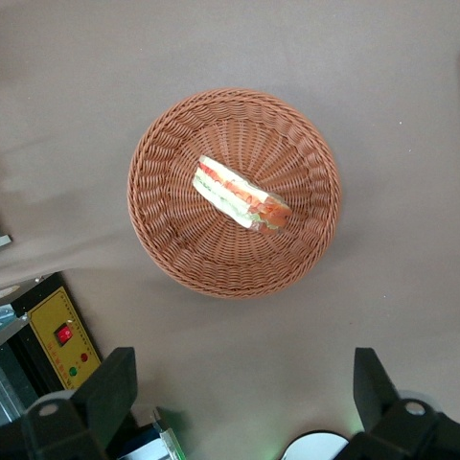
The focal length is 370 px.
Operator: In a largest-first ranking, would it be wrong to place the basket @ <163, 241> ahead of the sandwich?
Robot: no
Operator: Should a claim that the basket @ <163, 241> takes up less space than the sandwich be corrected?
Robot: yes
